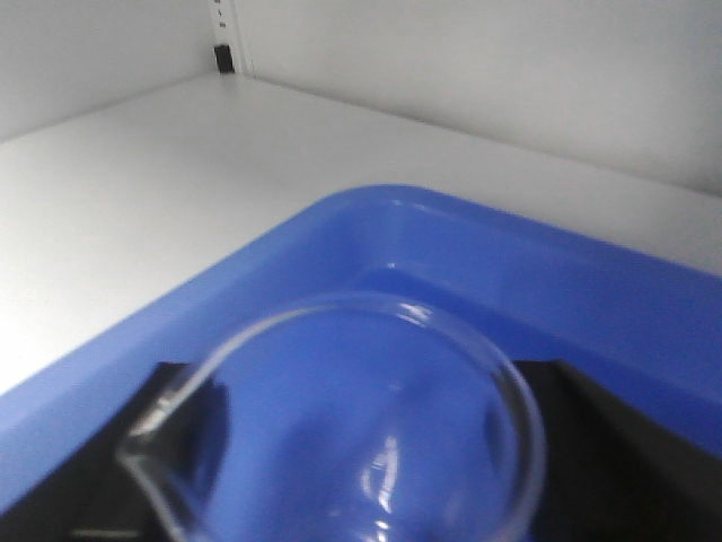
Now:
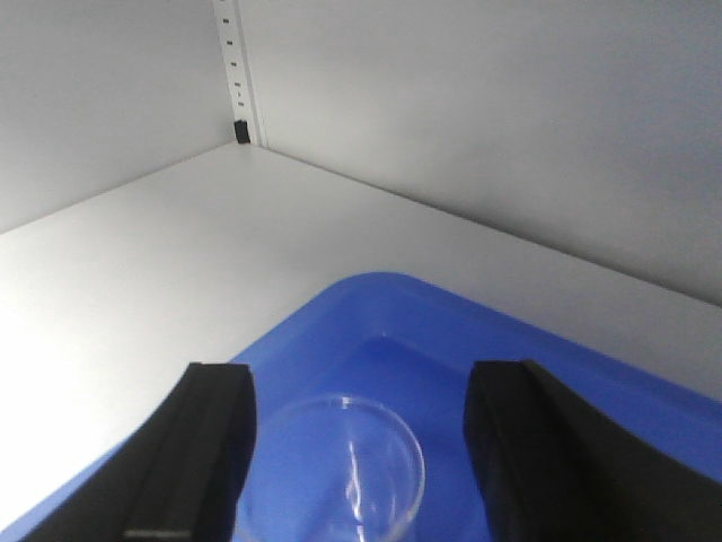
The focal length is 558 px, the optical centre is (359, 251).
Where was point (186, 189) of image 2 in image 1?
[157, 118]
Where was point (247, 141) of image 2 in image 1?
[230, 69]
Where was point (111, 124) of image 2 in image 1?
[66, 40]
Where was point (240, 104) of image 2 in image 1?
[222, 25]
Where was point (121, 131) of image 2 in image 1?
[79, 50]
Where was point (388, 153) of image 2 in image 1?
[393, 67]
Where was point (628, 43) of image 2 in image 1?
out of view
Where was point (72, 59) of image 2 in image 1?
out of view
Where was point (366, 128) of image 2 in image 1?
[366, 38]
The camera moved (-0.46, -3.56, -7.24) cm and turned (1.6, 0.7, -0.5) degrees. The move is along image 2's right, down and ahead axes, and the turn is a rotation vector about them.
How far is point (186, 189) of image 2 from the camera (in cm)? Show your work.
Match in image 1: (157, 118)
Lens distortion: small
With the camera's turn undone = (157, 118) rotated by (-1.6, -0.7, 0.5) degrees = (152, 132)
Parallax in y = 132 - 189 = -57 px
Pixels from centre = 132 - 251 = -119 px
Depth = (focal length * move down - pixels from centre * move ahead) / parallax = (558 * (-3.56) - (-119) * (-7.24)) / (-57) = (-1986.48 - 861.56) / (-57) = -2848.04 / (-57) = 50.0 cm
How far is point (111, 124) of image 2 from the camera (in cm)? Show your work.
Match in image 1: (66, 40)
Lens distortion: small
With the camera's turn undone = (66, 40) rotated by (-1.6, -0.7, 0.5) degrees = (62, 54)
Parallax in y = 54 - 124 = -70 px
Pixels from centre = 54 - 251 = -197 px
Depth = (focal length * move down - pixels from centre * move ahead) / parallax = (558 * (-3.56) - (-197) * (-7.24)) / (-70) = (-1986.48 - 1426.28) / (-70) = -3412.76 / (-70) = 48.8 cm
